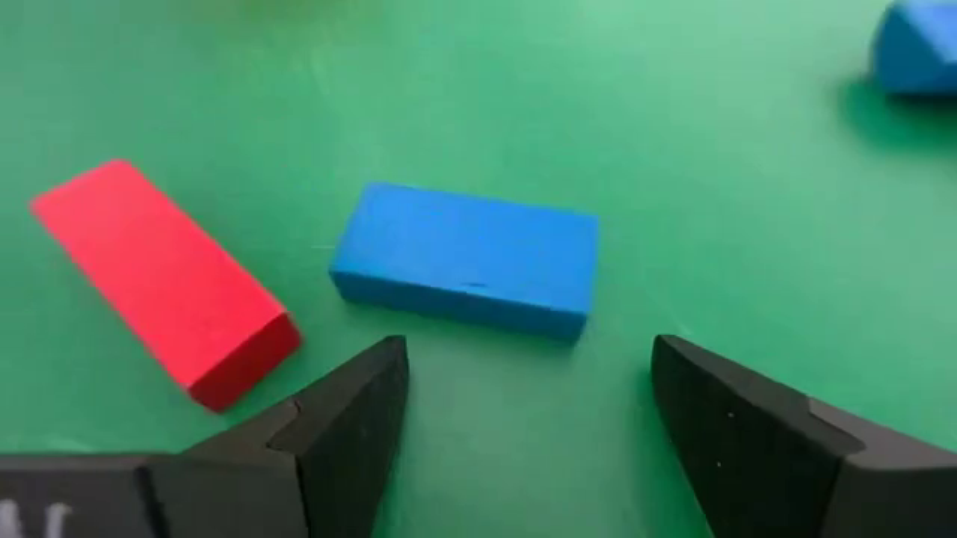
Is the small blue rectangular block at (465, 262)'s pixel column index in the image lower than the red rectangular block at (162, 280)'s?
No.

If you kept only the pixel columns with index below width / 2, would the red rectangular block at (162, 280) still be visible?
Yes.

